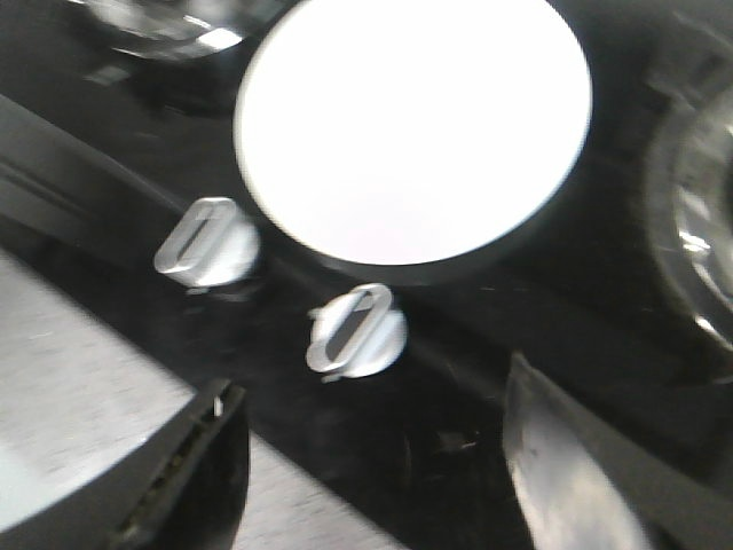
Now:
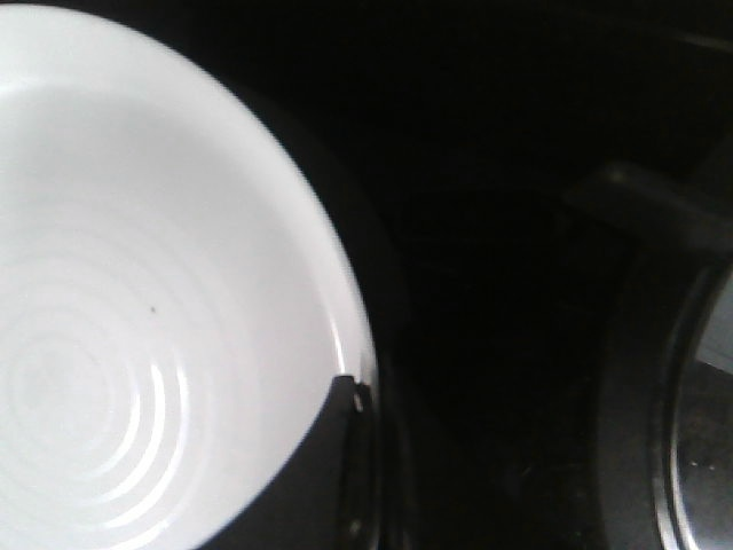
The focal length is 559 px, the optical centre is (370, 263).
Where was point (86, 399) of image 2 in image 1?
[410, 126]
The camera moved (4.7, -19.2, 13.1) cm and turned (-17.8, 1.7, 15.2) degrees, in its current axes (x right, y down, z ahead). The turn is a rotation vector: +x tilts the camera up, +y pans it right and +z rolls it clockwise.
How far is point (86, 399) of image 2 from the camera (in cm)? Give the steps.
Match in image 1: (410, 126)
Lens distortion: small
With the camera's turn undone = (410, 126) rotated by (17.8, -1.7, -15.2) degrees = (330, -83)
Parallax in y = -83 - 399 = -482 px
Pixels from centre = -83 - 263 = -346 px
Depth = (focal length * move down - pixels from centre * move ahead) / parallax = (559 * (-19.2) - (-346) * 13.1) / (-482) = (-10732.8 - (-4532.6)) / (-482) = -6200.2 / (-482) = 12.9 cm
